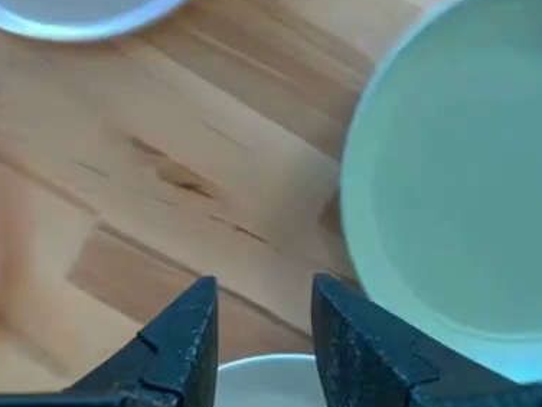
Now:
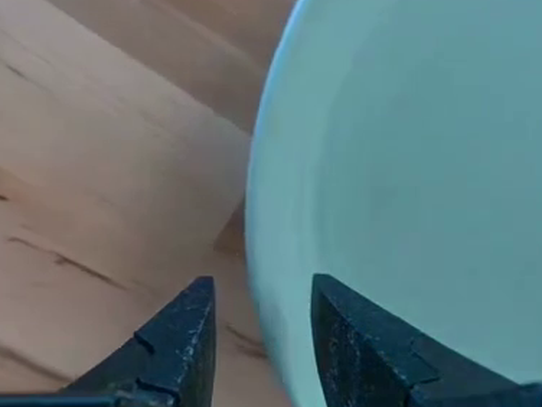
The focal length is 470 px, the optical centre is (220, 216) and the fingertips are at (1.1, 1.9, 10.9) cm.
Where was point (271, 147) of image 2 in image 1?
[349, 170]
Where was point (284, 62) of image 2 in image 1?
[357, 126]
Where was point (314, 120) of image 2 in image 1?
[372, 152]
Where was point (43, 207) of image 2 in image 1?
[229, 200]
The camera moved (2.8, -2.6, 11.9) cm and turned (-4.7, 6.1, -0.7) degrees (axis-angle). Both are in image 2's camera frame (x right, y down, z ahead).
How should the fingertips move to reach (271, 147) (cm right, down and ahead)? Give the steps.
Match in image 1: (349, 170)
Lens distortion: small, but there's too little parallax to triangulate reliably
Depth by eye ≈ 10.8 cm
Right of the camera = (x - centre x) × depth / focal length = (271 - 220) × 10.8 / 470 = 1.2 cm
Down from the camera = (y - centre y) × depth / focal length = (147 - 216) × 10.8 / 470 = -1.6 cm
Offset = (right, down, depth) - fingertips = (1.2, -1.6, 10.8) - (1.1, 1.9, 10.9) = (0.1, -3.5, -0.1) cm
Between the fingers? no
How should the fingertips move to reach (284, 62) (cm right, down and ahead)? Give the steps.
Match in image 1: (357, 126)
Lens distortion: small
Without the rotation = (357, 126) rotated by (4.7, -6.1, 0.7) degrees = (307, 89)
Parallax in y = 89 - 62 = 27 px
Pixels from centre = 89 - 216 = -127 px
Depth = (focal length × move down - pixels from centre × move ahead) / parallax = (470 × (-2.6) - (-127) × 11.9) / 27 = (-1222 - (-1511.3)) / 27 = 289.3 / 27 = 10.7 cm
Right of the camera = (x - centre x) × depth / focal length = (284 - 220) × 10.7 / 470 = 1.5 cm
Down from the camera = (y - centre y) × depth / focal length = (62 - 216) × 10.7 / 470 = -3.5 cm
Offset = (right, down, depth) - fingertips = (1.5, -3.5, 10.7) - (1.1, 1.9, 10.9) = (0.4, -5.4, -0.2) cm
Between the fingers? no
